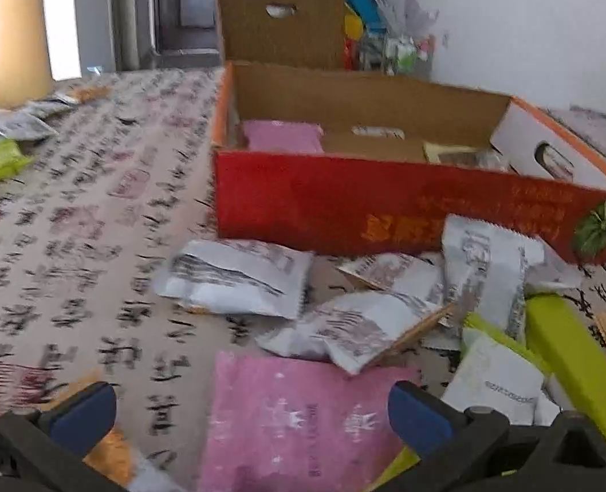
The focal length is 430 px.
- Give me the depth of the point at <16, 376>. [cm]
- That's 16.7 cm.
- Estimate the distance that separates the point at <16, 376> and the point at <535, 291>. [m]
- Best guess: 0.285 m.
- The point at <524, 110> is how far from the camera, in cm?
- The camera is 42.0 cm from the point at <524, 110>.
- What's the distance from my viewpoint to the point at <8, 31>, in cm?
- I'd say 43.0 cm.
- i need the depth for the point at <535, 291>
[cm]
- 22.6 cm from the camera.
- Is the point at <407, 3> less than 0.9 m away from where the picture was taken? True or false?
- False
